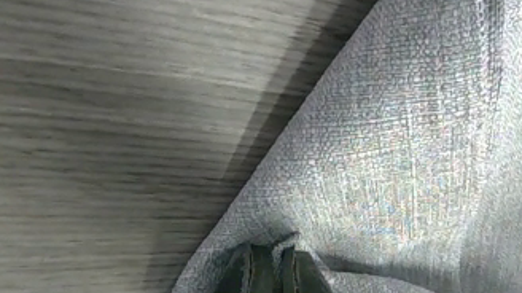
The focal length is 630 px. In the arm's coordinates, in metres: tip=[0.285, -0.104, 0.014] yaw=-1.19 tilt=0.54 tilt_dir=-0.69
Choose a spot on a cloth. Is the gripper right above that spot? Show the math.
Cloth: pixel (500, 169)
Going straight down, the gripper lands at: (262, 241)
Offset right in the picture ≈ 0.077 m
Offset up in the picture ≈ -0.003 m
Picture right, in the arm's axes = (cos(yaw), sin(yaw)) = (cos(-1.19), sin(-1.19)) = (0.372, -0.928)
Picture up, in the arm's axes = (-sin(yaw), cos(yaw)) = (0.928, 0.372)
Move = offset right × picture right + offset up × picture up = 0.077 × (0.372, -0.928) + (-0.003) × (0.928, 0.372) = (0.026, -0.073) m
Goal = tip + move = (0.285, -0.104) + (0.026, -0.073) = (0.311, -0.177) m
Length of the move = √(0.026² + (-0.073)²) = 0.077 m
Lined up (within 0.02 m)? 0.077 ≥ 0.02, so no
